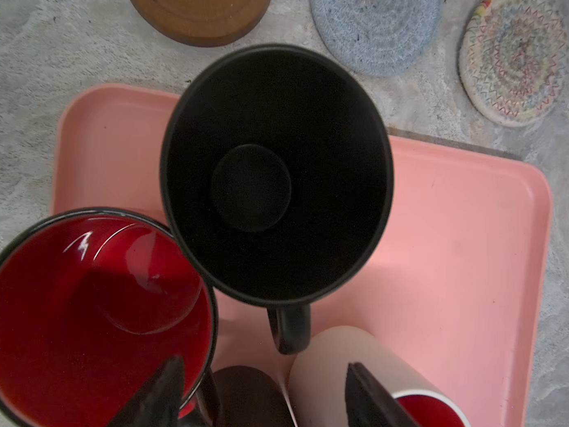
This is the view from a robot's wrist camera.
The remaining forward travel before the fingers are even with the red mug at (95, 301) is seven centimetres.
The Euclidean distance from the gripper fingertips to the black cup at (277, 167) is thirteen centimetres.
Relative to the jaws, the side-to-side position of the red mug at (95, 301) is eleven centimetres left.
